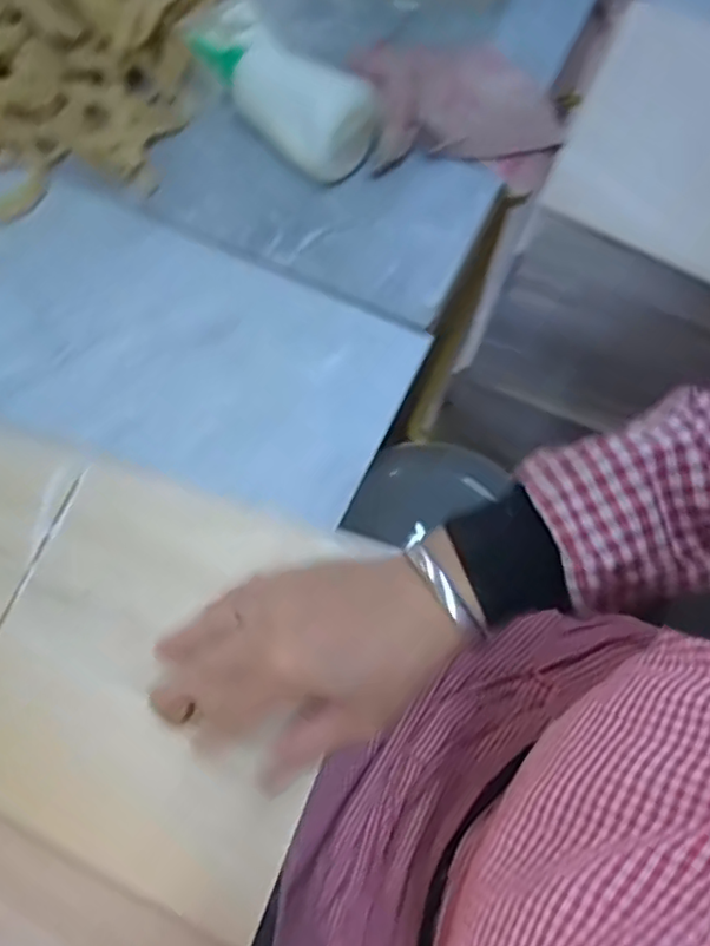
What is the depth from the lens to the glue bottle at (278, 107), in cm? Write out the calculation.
Edges: (195, 35), (345, 178)
Physical size parallel to the image plane: about 14.6 cm
Size in pixels = sqrt((345 - 195)^2 + (178 - 35)^2) = 207 px
Focal length: about 710 px
Distance from the camera = focal length * physical size / size in pixels = 710 * 14.6 / 207 = 50.1 cm
